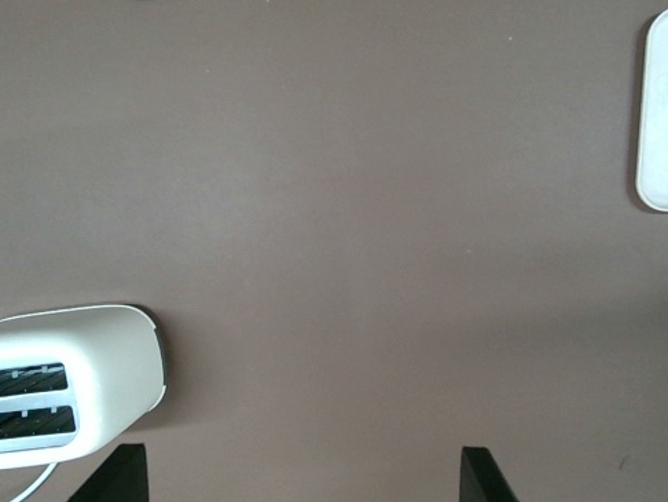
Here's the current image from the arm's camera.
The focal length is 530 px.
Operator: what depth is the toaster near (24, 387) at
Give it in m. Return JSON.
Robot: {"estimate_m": 0.539}
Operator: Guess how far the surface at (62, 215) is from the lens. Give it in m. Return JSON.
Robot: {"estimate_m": 0.640}
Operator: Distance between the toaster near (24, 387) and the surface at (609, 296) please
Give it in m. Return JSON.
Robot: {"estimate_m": 0.646}
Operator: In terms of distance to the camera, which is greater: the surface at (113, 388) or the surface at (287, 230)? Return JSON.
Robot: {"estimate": "surface at (287, 230)"}
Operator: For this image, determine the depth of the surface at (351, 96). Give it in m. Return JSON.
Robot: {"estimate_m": 0.613}
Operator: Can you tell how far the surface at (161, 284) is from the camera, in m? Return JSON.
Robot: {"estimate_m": 0.637}
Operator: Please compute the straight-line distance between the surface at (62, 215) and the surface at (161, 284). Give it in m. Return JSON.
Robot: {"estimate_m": 0.145}
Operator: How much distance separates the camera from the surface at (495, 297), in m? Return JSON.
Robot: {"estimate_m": 0.614}
